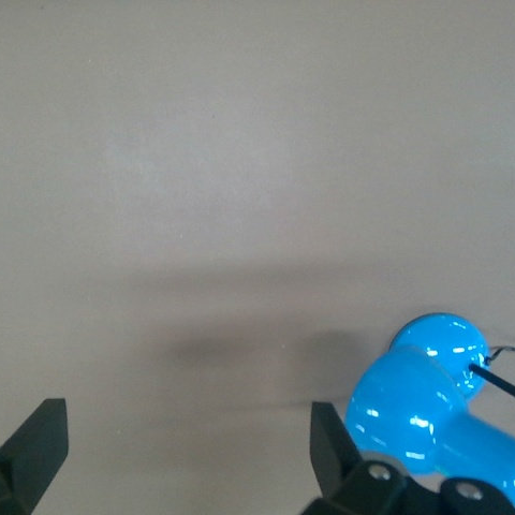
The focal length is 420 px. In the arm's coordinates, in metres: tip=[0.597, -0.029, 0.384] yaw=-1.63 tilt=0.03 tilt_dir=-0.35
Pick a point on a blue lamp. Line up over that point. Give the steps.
Blue lamp: pixel (407, 413)
Where the gripper would land: (207, 278)
Gap right in the image ~ 0.166 m
Gap up in the image ~ -0.084 m
Image right, in the arm's axes = (cos(yaw), sin(yaw)) = (cos(-1.63), sin(-1.63)) = (-0.059, -0.998)
Image up, in the arm's axes = (-sin(yaw), cos(yaw)) = (0.998, -0.059)
Move = gap right * image right + gap up * image up = 0.166 * (-0.059, -0.998) + (-0.084) * (0.998, -0.059) = (-0.094, -0.161) m
New position = tip + move = (0.597, -0.029) + (-0.094, -0.161) = (0.503, -0.190) m
Length of the move = sqrt((-0.094)**2 + (-0.161)**2) = 0.186 m
Lined up to begin with (within 0.02 m)? 0.186 >= 0.02, so no
